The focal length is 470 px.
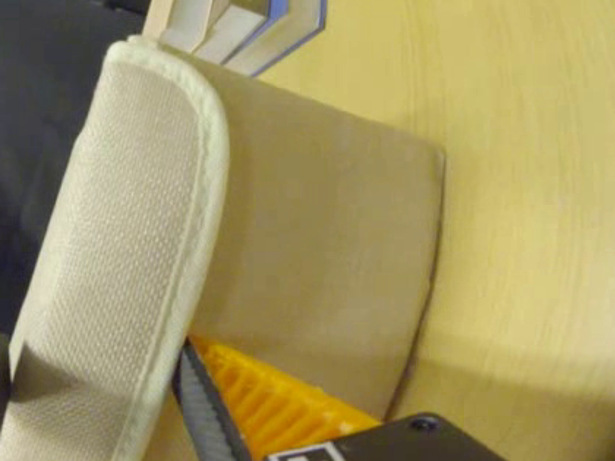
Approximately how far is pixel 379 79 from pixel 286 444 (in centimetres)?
28.2

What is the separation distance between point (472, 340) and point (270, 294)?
0.115m

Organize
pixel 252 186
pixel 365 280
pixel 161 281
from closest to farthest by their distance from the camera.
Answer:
pixel 161 281
pixel 252 186
pixel 365 280

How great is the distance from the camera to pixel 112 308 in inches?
4.75

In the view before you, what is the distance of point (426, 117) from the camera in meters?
0.272

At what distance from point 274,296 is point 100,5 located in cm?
98.6

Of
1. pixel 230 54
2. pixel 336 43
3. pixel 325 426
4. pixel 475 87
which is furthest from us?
pixel 230 54

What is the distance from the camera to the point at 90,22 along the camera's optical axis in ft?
2.741

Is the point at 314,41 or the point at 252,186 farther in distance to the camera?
the point at 314,41

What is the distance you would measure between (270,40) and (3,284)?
0.878 meters

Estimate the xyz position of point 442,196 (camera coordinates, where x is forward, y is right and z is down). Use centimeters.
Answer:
(24.7, 7.4, -1.6)

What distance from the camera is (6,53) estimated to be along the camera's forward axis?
78.7 centimetres

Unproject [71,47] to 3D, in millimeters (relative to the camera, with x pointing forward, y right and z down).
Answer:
(834, -485, -444)

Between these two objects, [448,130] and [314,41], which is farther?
[314,41]

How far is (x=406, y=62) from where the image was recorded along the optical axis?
292 mm

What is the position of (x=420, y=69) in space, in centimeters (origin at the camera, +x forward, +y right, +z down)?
(28.1, 7.9, -10.7)

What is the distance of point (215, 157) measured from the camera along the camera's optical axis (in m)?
0.133

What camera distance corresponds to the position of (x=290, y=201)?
0.171m

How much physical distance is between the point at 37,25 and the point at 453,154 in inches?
37.73

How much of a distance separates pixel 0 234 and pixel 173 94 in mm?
973

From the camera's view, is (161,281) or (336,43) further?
(336,43)

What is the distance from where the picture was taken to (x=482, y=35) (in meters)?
0.236

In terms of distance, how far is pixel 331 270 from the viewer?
0.601 ft
